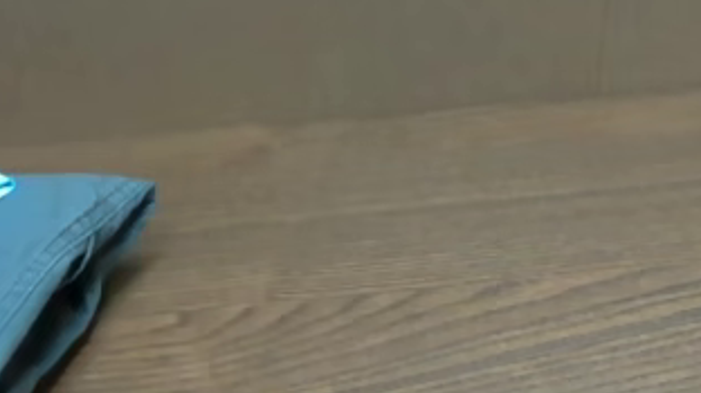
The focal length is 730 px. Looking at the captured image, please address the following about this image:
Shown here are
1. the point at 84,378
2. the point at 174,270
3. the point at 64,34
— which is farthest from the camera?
the point at 64,34

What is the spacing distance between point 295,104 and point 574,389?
361mm

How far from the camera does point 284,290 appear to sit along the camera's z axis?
0.41 meters

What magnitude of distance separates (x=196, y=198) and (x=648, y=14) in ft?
1.26

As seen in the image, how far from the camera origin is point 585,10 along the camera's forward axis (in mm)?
573

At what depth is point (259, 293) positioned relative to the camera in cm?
41.4

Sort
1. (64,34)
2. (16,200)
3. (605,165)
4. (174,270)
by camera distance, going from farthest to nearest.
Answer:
(64,34), (605,165), (174,270), (16,200)

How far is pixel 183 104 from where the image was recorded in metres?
0.61

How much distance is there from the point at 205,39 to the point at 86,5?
8.7cm

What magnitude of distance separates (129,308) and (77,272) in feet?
0.21

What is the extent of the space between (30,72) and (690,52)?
0.53 metres

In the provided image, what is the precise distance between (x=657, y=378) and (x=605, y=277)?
0.264ft

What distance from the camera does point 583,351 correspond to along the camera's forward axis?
13.54 inches

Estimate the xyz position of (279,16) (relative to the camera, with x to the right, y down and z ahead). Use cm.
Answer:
(-5.3, -13.8, 57.2)

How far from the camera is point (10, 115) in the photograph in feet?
2.00

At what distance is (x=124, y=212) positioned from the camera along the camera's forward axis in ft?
1.32

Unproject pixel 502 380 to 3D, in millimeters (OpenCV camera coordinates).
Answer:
(71, 86, 334)

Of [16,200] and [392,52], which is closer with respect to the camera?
[16,200]

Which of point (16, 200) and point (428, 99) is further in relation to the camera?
point (428, 99)

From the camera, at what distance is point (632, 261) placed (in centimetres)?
40.2

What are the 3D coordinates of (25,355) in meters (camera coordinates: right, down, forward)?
(-0.142, 0.071, 0.336)

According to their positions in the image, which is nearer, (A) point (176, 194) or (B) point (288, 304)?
(B) point (288, 304)

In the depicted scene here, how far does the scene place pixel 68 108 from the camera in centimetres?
60.8
